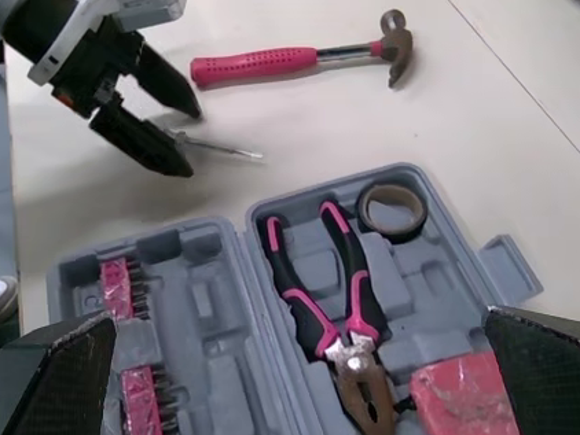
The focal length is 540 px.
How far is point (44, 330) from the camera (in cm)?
8.7
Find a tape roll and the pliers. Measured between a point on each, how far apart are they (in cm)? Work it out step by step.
Tape roll: pixel (391, 194), depth ~ 34.5 cm
Pliers: pixel (363, 382), depth ~ 28.1 cm
Offset in the image plane ~ 11.4 cm
Depth offset = 34.5 - 28.1 = 6.4 cm
Total distance = sqrt(offset in the image plane**2 + depth offset**2) = sqrt(11.4**2 + 6.4**2) = 13.1 cm
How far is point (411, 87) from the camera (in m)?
0.413
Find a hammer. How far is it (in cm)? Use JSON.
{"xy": [393, 48], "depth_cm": 42.2}
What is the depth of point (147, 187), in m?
0.391
